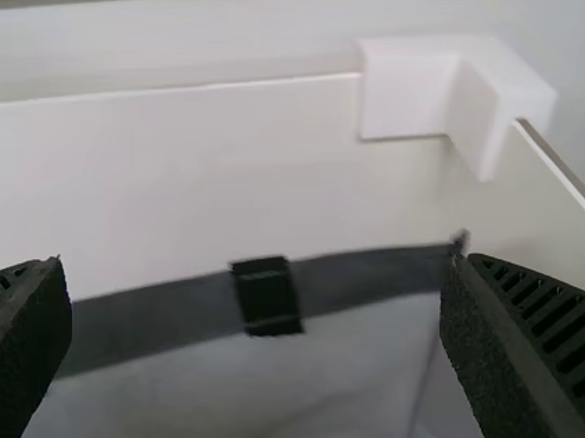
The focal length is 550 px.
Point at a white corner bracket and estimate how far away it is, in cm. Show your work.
Location: (462, 88)
Edges: (364, 66), (545, 130)
Size in pixels = √((545 − 364)² + (130 − 66)²) = 192 px
Actual size ≈ 12.1 cm
Distance from the camera = focal length × actual size / size in pixels = 550 × 12.1 / 192 = 34.7 cm
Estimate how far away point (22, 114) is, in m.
0.366
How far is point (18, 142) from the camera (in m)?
0.378
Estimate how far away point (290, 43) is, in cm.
52.4
